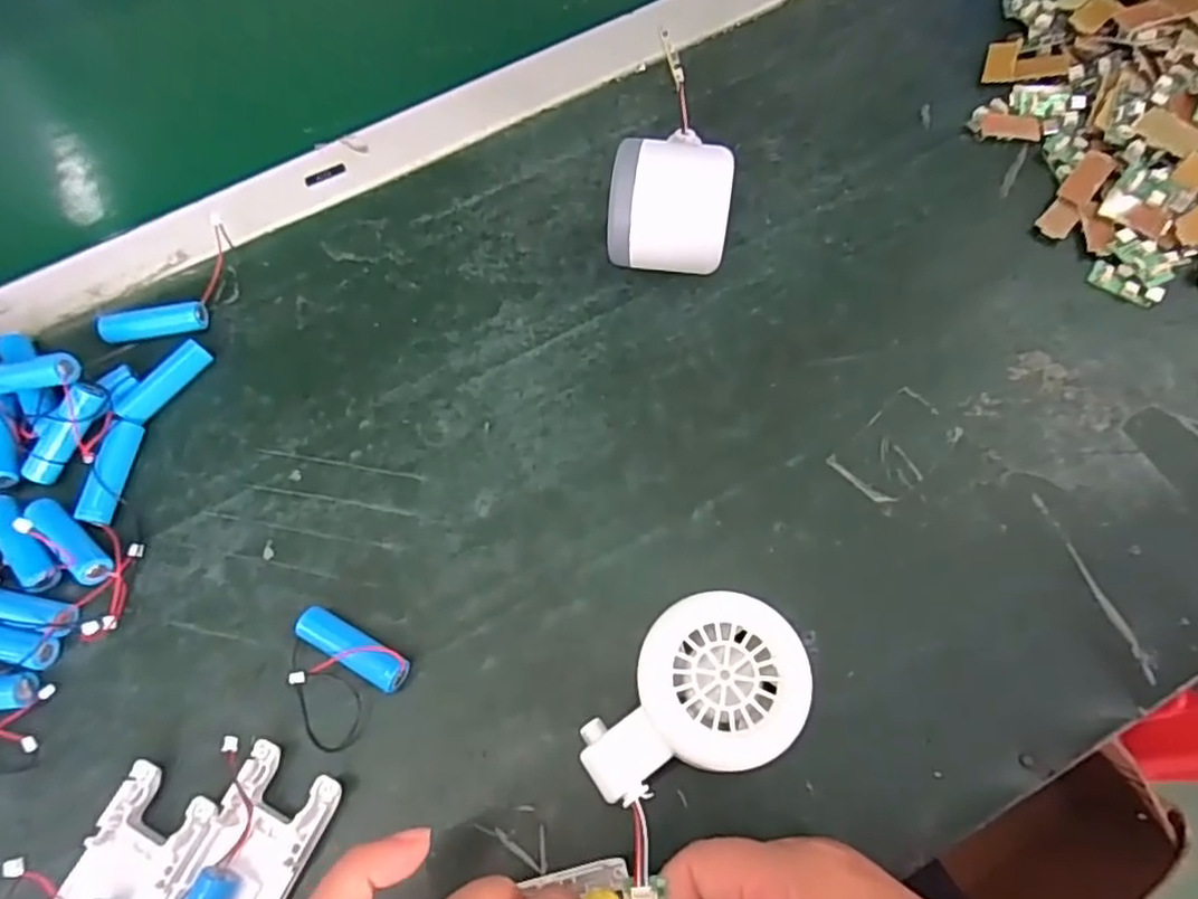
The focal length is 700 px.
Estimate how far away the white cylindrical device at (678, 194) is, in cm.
34.1
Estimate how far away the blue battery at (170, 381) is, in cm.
34.8
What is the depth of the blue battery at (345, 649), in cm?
29.2
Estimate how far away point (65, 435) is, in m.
0.323
